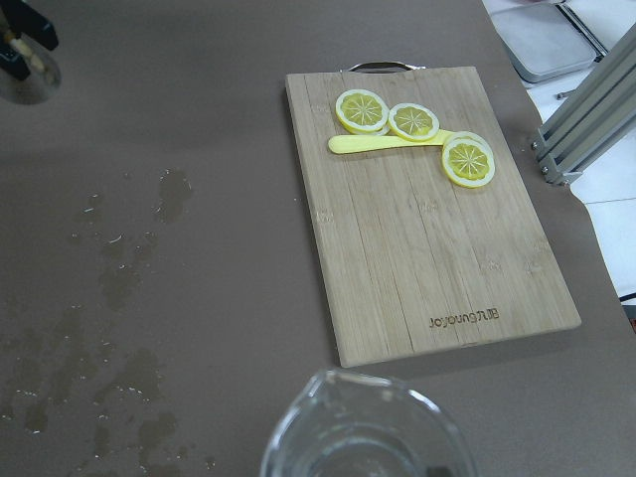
(1) How far away does the point at [172, 450] sit from the point where this was shot? Roughly is fine. Tell me briefly.
Solution: The point at [172, 450] sits 36 centimetres from the camera.
(2) How far into the scene is the point at [560, 165], counting from the camera? Roughly is fine. Tell me briefly.
Solution: The point at [560, 165] sits 50 centimetres from the camera.
(3) From the camera, how far is the point at [75, 80]? Roughly is fine. Answer in a sentence.
Solution: Judging by eye, the point at [75, 80] is 50 centimetres from the camera.
(4) What's the camera depth reading for the point at [335, 122]? Roughly is fine. Answer in a sentence.
Solution: The range from the camera to the point at [335, 122] is 50 centimetres.
(5) Tell me: the point at [620, 49] or the point at [561, 255], which is nearer the camera? Answer in a sentence.
Solution: From the camera's viewpoint, the closer of the point at [620, 49] and the point at [561, 255] is the point at [620, 49].
